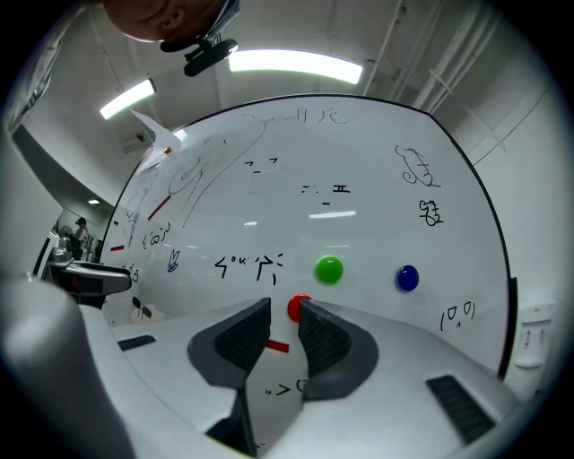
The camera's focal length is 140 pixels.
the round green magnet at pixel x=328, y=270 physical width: 3 cm
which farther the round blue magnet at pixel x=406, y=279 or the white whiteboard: The white whiteboard
